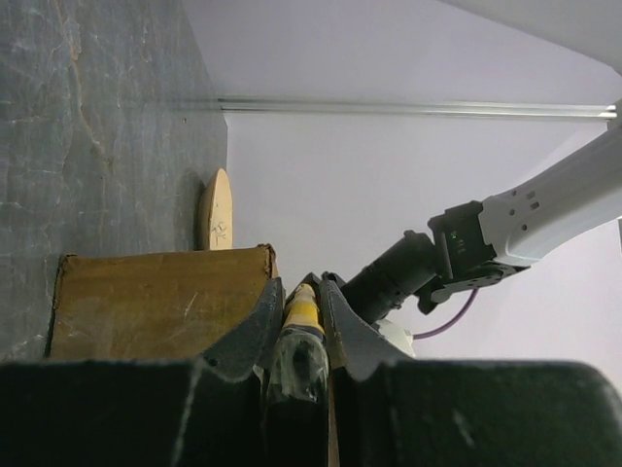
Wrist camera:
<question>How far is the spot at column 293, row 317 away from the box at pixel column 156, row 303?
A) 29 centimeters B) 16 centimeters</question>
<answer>B</answer>
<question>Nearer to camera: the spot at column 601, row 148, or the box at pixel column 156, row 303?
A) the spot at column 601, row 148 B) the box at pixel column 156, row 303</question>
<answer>B</answer>
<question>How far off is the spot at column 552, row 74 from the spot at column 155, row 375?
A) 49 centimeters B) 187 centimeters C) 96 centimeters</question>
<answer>C</answer>
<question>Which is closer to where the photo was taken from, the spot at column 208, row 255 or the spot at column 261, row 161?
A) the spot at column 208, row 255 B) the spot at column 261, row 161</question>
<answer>A</answer>
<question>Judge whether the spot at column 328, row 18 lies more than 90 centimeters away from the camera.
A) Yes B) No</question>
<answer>B</answer>
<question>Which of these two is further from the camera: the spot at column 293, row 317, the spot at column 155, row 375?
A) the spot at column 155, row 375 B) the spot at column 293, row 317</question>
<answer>B</answer>
